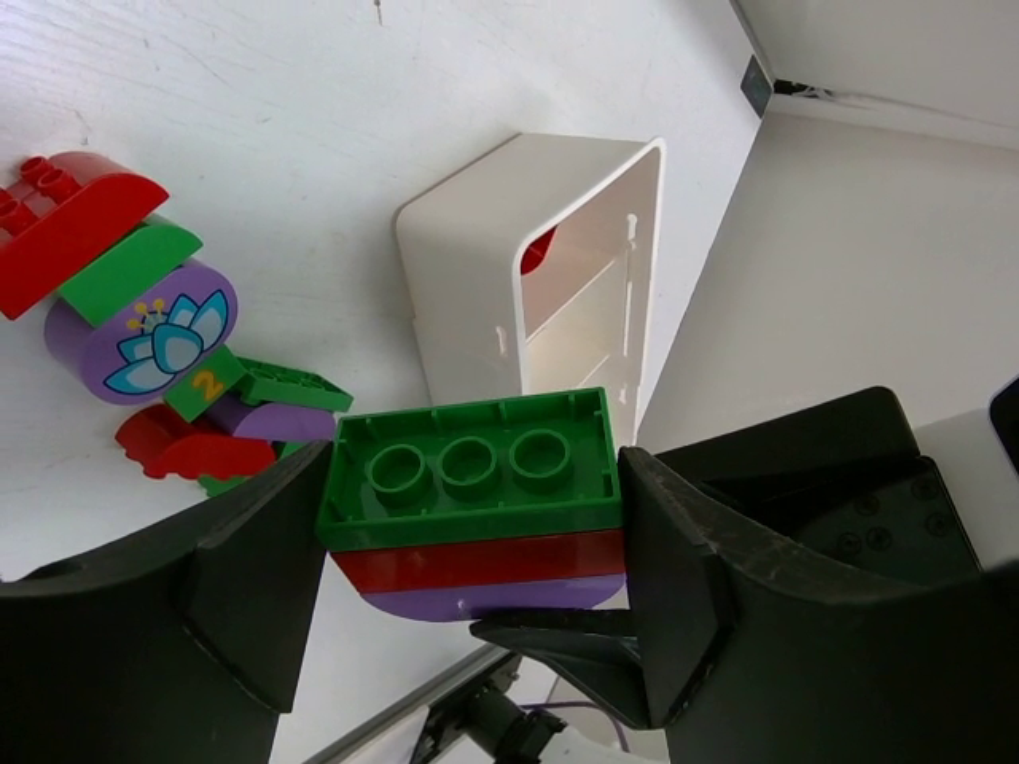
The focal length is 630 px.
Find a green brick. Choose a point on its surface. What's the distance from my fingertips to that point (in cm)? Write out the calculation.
Where the fingertips would meet: pixel (474, 458), depth ≈ 14.9 cm
Green brick: pixel (511, 468), depth ≈ 13.4 cm
Ahead = object depth - fingertip depth = 13.4 - 14.9 = -1.5 cm
Right of the fingertips ≈ 0.8 cm
Down from the fingertips ≈ 0.0 cm
Distance = √(ahead² + right² + down²) = √((-1.5)² + 0.8² + 0.0²) = 1.7 cm
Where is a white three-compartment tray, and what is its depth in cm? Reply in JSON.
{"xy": [503, 333], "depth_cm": 31.8}
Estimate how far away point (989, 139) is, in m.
0.688
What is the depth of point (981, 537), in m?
0.161
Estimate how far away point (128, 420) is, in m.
0.268
